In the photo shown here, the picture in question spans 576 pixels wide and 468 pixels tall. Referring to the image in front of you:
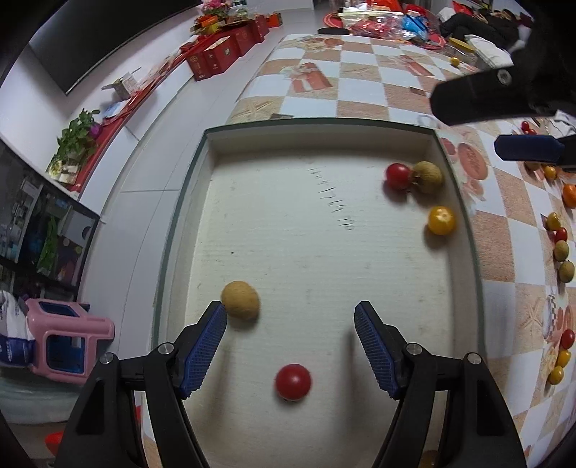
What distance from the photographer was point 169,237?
5.53 inches

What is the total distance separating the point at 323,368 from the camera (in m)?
0.127

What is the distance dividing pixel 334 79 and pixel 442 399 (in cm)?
37.7

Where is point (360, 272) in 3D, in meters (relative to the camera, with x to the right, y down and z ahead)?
(0.048, 0.018, 0.146)

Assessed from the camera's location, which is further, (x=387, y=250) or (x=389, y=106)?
(x=389, y=106)

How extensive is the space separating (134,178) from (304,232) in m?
1.385

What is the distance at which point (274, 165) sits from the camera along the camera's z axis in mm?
186

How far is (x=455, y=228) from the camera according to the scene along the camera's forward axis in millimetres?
132

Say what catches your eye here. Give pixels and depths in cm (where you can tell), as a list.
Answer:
- red tomato (292, 381): 10.9 cm
- yellow tomato (441, 220): 13.2 cm
- tan round fruit (240, 300): 12.8 cm
- shallow cream tray (202, 169): 17.5 cm
- checkered tablecloth (364, 83): 23.3 cm
- pink stool (61, 341)

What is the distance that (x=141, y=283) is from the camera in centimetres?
81.8

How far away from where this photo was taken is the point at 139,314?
2.530 feet

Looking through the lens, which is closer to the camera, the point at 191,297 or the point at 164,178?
the point at 191,297

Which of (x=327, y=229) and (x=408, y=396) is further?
(x=327, y=229)

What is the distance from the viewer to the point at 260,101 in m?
0.233

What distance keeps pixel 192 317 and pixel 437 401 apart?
196 millimetres

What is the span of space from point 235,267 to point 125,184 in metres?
1.409

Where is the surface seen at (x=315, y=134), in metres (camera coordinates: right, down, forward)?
(0.022, -0.097, 0.174)

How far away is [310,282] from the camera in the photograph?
148mm
